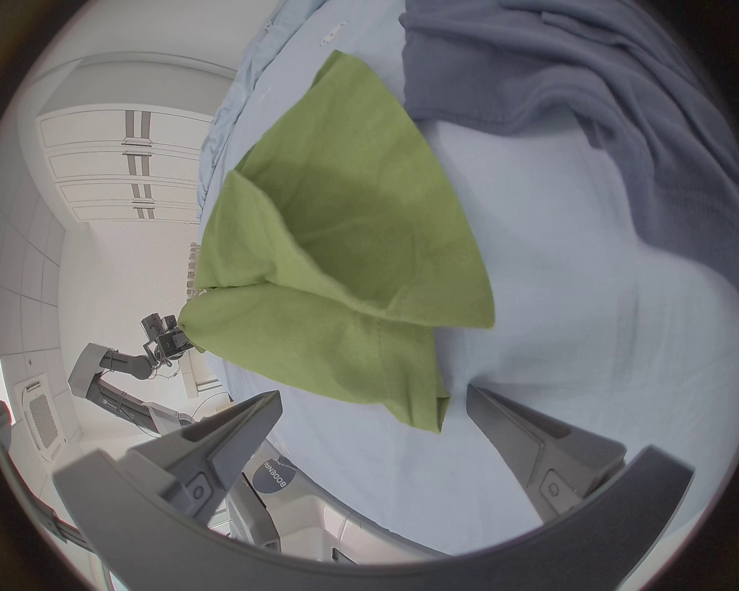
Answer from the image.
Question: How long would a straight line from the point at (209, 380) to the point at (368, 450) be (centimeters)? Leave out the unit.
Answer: 373.0

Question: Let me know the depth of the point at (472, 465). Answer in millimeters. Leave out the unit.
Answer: 76

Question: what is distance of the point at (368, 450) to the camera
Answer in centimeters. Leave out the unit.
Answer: 12.5

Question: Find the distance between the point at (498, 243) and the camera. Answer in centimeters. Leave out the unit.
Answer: 7.0

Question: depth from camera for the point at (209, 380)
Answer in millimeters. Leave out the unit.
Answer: 2538

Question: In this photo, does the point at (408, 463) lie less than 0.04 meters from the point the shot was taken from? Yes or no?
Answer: no

